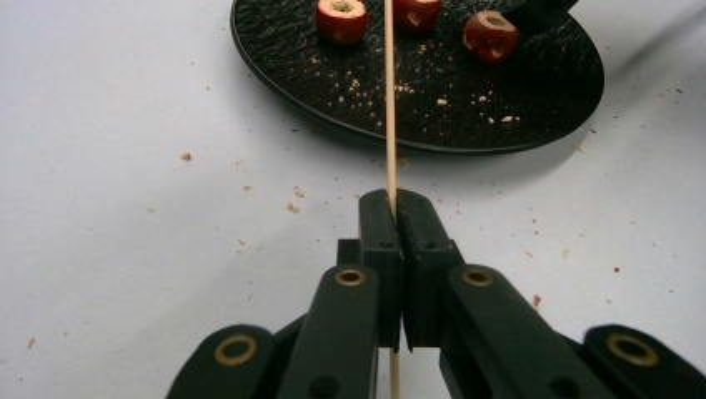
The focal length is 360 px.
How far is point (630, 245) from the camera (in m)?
0.16
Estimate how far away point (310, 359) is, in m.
0.05
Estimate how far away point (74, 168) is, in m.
0.15
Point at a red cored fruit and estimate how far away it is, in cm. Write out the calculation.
Location: (348, 27)
Edges: (317, 22), (367, 22)
Size in pixels = 367 - 317 = 50 px
Real size: about 2.7 cm
Depth = focal length * real size / size in pixels = 360 * 2.7 / 50 = 19.4 cm
